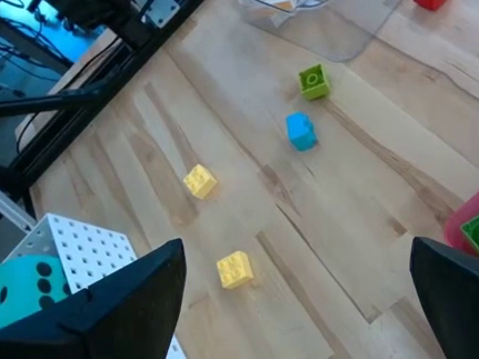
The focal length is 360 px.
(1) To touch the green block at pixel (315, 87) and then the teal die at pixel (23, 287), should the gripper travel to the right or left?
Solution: Left.
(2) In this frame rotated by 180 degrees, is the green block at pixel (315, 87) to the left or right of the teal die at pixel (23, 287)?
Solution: Left.
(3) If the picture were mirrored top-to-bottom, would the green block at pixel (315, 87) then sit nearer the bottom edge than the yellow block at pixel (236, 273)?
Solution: Yes.
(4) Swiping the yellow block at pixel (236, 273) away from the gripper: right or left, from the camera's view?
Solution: Left.
